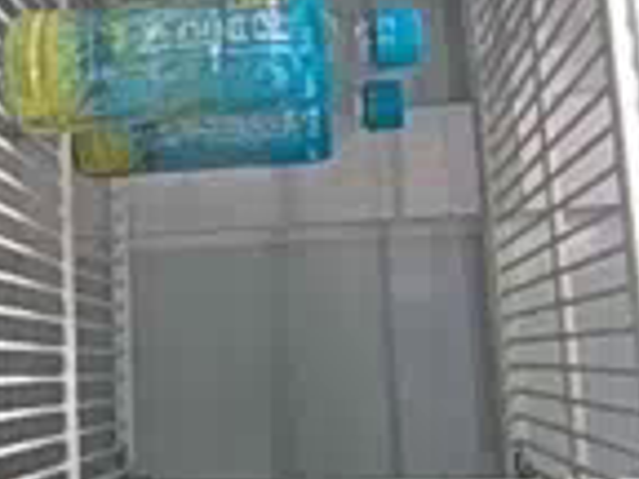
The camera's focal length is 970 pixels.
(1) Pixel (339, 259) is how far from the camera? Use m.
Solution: 0.741 meters
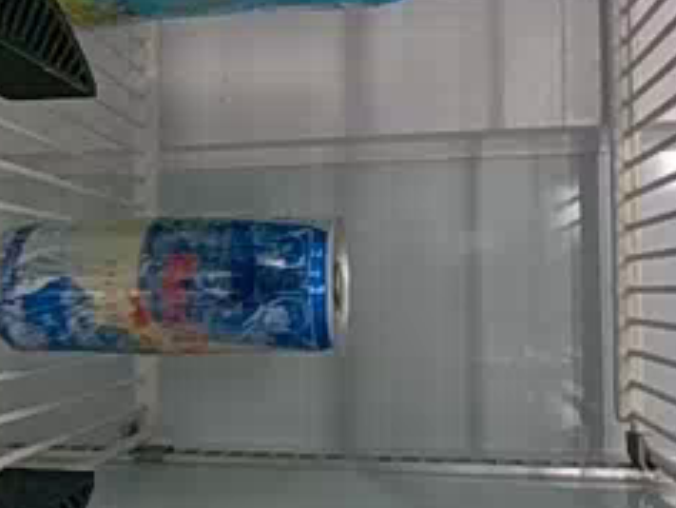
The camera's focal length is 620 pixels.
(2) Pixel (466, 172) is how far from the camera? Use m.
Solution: 0.371 meters
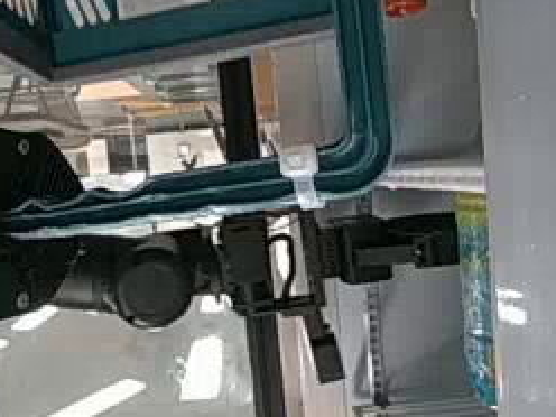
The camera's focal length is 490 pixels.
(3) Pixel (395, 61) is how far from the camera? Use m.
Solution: 0.581 meters
